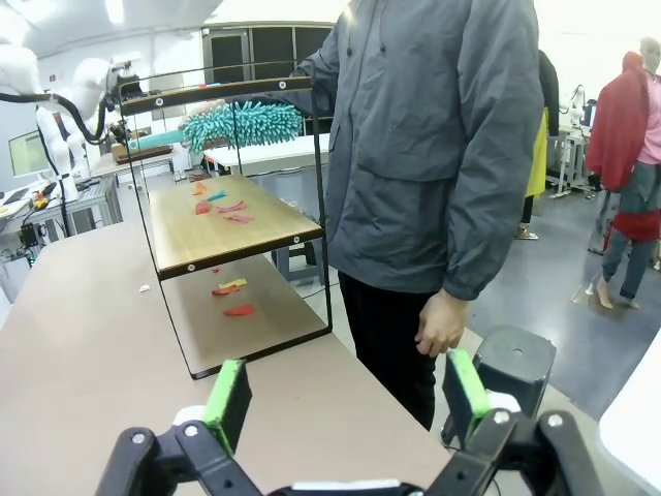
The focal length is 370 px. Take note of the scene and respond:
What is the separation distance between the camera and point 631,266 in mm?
1618

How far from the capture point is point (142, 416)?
386mm

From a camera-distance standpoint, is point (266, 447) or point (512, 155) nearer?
point (266, 447)

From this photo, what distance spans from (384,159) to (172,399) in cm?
45.8

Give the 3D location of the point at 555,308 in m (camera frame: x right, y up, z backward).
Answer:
(1.294, -0.294, -1.864)

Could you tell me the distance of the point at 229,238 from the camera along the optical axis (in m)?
0.45

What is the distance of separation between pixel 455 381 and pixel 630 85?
2093 mm

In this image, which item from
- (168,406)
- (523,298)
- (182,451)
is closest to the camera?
(182,451)

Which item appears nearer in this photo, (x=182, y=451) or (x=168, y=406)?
(x=182, y=451)

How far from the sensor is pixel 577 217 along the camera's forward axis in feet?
10.19

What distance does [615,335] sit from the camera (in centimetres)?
157.3

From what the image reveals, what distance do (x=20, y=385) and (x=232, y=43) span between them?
726.3 centimetres

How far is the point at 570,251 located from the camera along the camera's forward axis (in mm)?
2488

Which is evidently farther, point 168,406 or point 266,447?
point 168,406

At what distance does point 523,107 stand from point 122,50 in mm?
6687

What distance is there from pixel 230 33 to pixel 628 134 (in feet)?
22.26

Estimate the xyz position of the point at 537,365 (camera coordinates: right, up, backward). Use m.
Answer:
(0.648, -0.337, -1.009)

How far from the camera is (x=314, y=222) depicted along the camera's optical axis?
47.1 cm

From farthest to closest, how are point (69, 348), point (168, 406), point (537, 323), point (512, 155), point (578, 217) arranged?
point (578, 217)
point (537, 323)
point (69, 348)
point (512, 155)
point (168, 406)

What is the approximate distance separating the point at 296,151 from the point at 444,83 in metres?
1.61

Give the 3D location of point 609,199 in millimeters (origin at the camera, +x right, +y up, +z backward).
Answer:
(2034, 418, -2149)

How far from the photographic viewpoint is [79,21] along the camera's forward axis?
3563 mm

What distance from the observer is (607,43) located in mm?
3717
